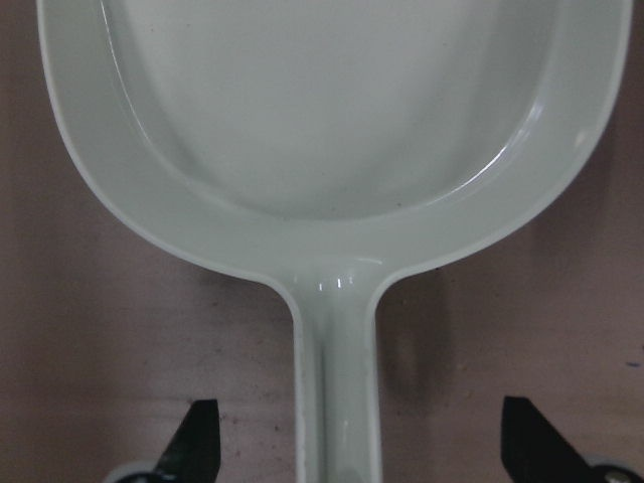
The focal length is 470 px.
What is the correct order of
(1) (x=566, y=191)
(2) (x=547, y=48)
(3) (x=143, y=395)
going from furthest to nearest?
(3) (x=143, y=395)
(1) (x=566, y=191)
(2) (x=547, y=48)

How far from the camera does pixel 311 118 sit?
0.222 m

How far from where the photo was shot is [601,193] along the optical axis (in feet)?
0.723

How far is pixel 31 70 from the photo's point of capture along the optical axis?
9.01 inches

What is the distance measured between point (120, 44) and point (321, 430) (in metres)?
0.197

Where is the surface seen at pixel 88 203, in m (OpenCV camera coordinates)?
(-0.119, -0.019, 0.237)

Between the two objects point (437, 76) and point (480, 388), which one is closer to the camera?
point (437, 76)

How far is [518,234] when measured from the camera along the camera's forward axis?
0.225 m

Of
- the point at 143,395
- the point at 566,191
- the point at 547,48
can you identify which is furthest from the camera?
the point at 143,395

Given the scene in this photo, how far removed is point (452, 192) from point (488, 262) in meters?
0.039

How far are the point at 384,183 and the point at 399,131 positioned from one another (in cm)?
2.5

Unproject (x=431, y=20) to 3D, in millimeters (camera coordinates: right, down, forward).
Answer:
(49, -101, 213)

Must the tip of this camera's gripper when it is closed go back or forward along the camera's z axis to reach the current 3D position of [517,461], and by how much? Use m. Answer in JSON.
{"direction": "back", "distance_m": 0.026}

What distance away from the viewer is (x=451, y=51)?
0.214 m

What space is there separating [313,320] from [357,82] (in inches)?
4.53

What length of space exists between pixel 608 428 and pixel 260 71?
0.247 m

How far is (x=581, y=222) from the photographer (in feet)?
0.731

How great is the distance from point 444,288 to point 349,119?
9.4 centimetres

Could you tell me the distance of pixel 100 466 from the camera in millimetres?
256

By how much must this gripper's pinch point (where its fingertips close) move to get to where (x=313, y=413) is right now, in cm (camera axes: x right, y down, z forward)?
(-1.6, 0.4, 0.7)

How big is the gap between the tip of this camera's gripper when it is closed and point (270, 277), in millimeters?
65

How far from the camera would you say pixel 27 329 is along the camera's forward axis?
24.8 centimetres

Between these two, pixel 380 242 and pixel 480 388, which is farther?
pixel 480 388

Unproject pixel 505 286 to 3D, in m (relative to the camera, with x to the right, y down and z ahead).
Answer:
(0.089, 0.022, 0.229)

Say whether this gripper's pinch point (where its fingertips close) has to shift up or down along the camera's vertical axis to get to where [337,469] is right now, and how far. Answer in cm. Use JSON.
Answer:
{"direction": "down", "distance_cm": 2.6}

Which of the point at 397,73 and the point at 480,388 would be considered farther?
the point at 480,388

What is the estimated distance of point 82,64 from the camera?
0.714ft
